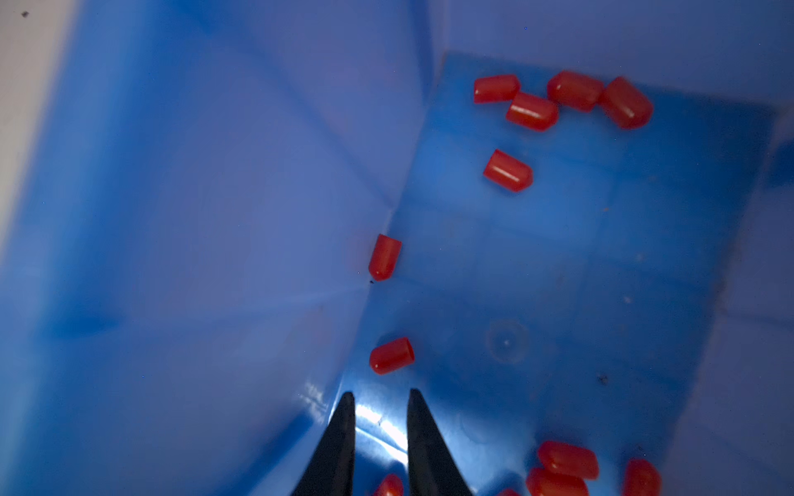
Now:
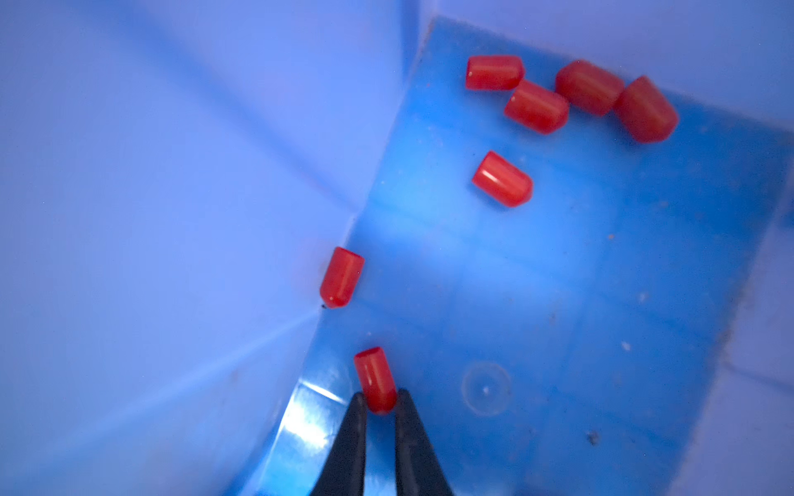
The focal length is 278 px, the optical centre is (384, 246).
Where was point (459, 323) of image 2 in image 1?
[480, 288]
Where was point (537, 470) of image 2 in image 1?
[555, 408]
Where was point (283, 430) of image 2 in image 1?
[344, 380]
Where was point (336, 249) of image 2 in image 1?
[379, 236]
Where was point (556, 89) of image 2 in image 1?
[547, 95]
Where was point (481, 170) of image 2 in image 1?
[490, 165]
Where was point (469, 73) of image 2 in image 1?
[476, 92]
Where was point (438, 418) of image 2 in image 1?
[467, 367]
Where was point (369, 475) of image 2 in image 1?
hidden
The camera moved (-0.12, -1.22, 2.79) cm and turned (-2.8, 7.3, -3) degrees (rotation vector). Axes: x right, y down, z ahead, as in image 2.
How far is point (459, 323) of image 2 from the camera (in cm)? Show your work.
Match in image 1: (480, 288)
Lens distortion: small
Corrected for the turn = (480, 288) rotated by (2.8, -7.3, 3) degrees = (440, 277)
Disparity in y = 277 - 323 = -46 px
Pixels from centre = 277 - 246 = 31 px
Depth = (focal length * move down - pixels from centre * move ahead) / disparity = (278 * (-1.22) - 31 * 2.79) / (-46) = (-339.16 - 86.49) / (-46) = -425.65 / (-46) = 9.3 cm
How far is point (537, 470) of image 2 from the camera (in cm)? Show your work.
Match in image 1: (555, 408)
Lens distortion: small, but non-square pixels can throw off triangulation
Depth by eye ~ 9.3 cm
